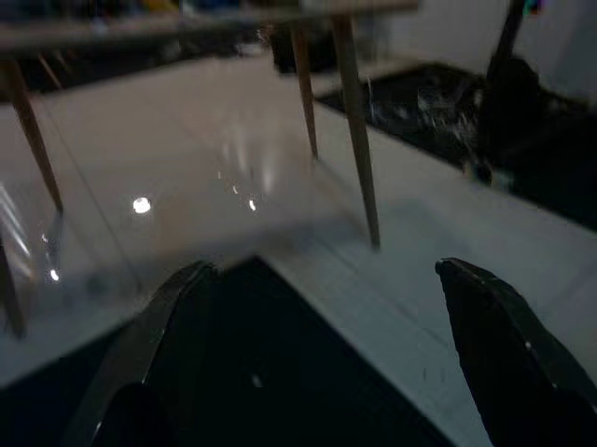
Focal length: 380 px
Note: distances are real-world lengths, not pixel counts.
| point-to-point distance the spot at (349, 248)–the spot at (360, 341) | 31.6cm |
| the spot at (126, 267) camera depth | 108.2cm |
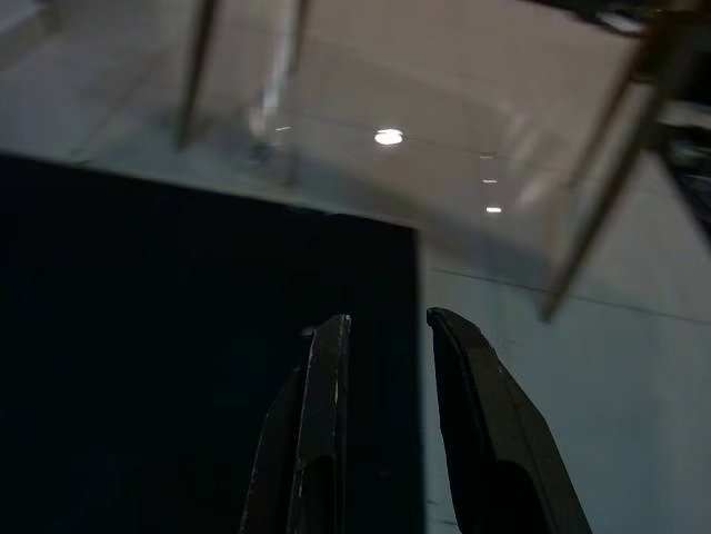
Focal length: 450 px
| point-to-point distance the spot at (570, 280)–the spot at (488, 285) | 17.0cm |
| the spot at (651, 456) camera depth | 83.9cm |
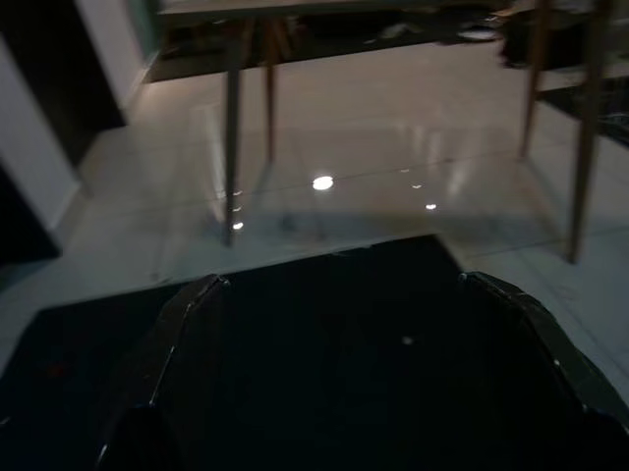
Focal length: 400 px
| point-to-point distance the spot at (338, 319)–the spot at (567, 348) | 88.7cm |
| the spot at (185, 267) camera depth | 111.1cm |
